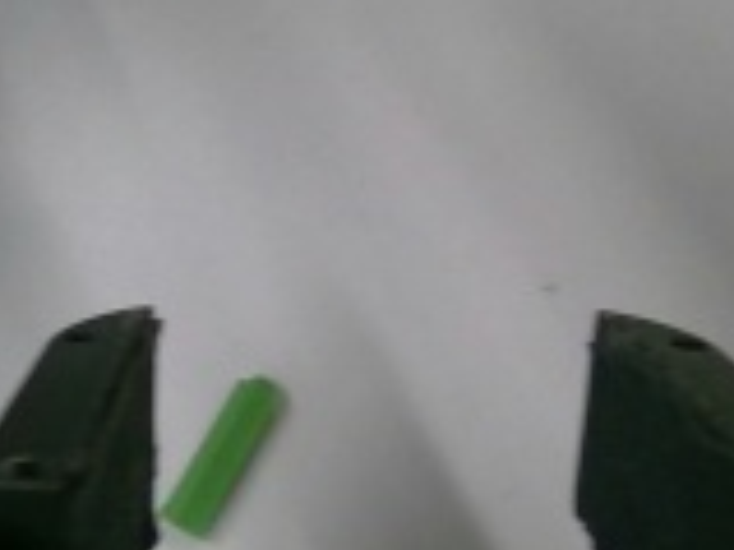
<question>What's the depth to pixel [607, 80]? In m, please.</question>
<answer>0.17 m from the camera.</answer>
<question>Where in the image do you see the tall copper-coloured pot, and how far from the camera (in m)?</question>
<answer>I don't see the tall copper-coloured pot anywhere in the frame.</answer>
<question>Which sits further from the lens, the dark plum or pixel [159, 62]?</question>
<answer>The camera can't see the dark plum from here.</answer>
<question>Find the depth of the green stick. In m, please.</question>
<answer>Looks like 0.15 m.</answer>
